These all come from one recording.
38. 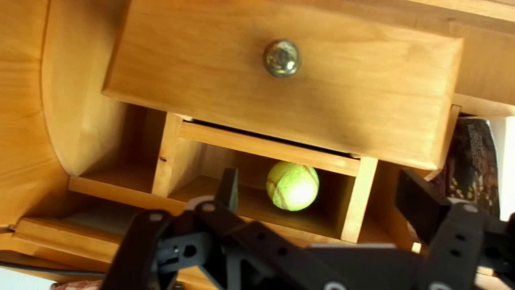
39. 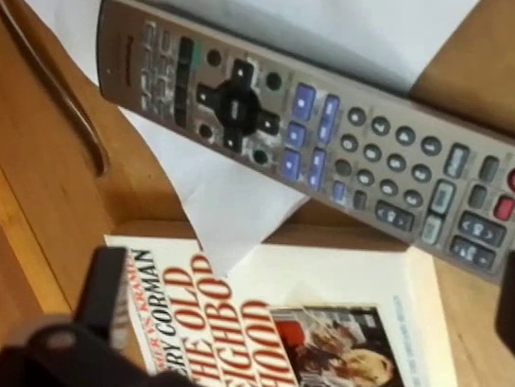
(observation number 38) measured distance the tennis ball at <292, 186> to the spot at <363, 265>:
0.24 meters.
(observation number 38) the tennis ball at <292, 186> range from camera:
0.32 meters.
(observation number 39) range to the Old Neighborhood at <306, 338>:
0.29 meters.
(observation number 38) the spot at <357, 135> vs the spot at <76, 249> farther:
The spot at <76, 249>.
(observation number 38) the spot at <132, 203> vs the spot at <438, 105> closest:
The spot at <438, 105>.
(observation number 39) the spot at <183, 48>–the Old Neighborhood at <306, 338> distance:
0.13 meters.
